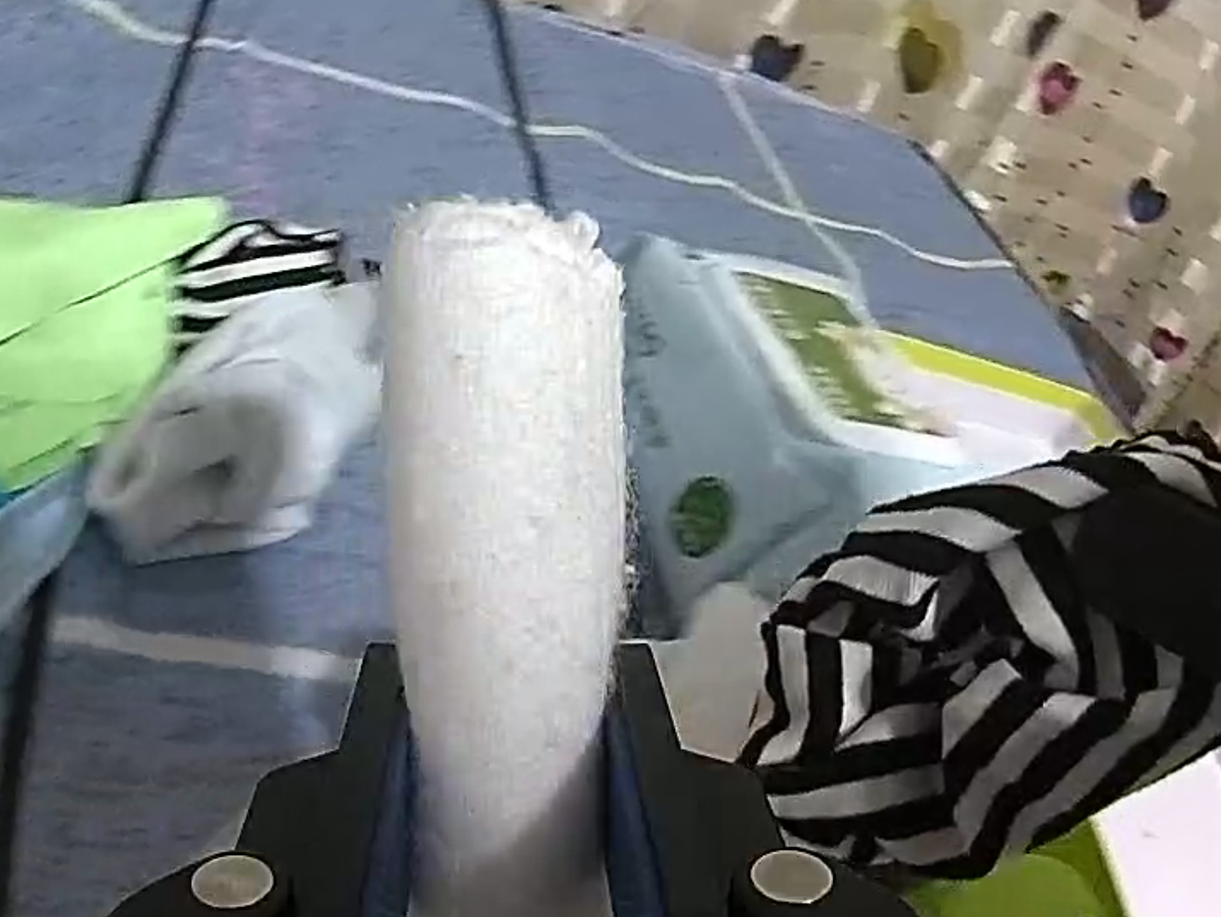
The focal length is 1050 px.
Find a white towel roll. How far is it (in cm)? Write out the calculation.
Pixel: (507, 409)
Edge pixels: (402, 658), (610, 654)
Span in the image = √((610 - 402)² + (658 - 654)²) = 208 px
Physical span ≈ 2.2 cm
Depth = focal length · physical span / span in the image = 1050 · 2.2 / 208 = 11.1 cm
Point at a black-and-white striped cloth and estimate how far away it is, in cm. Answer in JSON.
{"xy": [953, 710], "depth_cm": 14.1}
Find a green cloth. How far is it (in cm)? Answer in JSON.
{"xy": [33, 308], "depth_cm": 24.1}
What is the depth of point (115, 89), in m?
0.397
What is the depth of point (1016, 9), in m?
0.693
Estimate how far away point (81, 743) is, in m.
0.212
